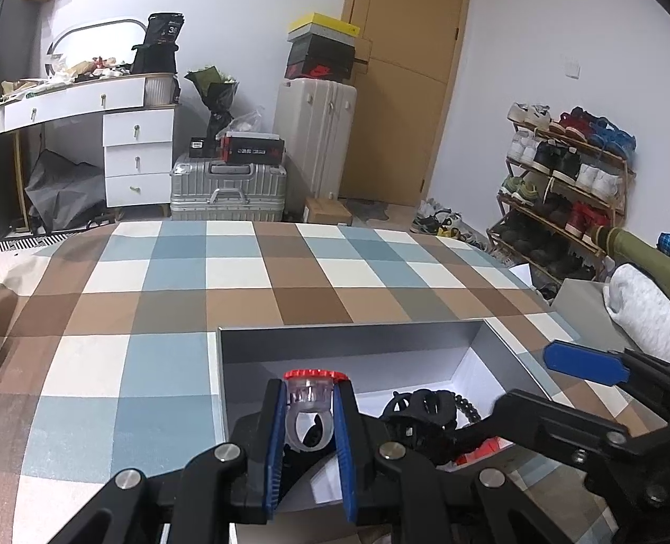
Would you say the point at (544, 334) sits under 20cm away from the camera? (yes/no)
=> no
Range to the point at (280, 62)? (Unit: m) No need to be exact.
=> 1.57
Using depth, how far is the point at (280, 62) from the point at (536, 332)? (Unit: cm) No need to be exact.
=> 185
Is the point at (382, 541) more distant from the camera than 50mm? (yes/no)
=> yes
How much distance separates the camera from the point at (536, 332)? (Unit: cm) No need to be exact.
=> 35
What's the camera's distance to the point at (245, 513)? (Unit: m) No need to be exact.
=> 0.06
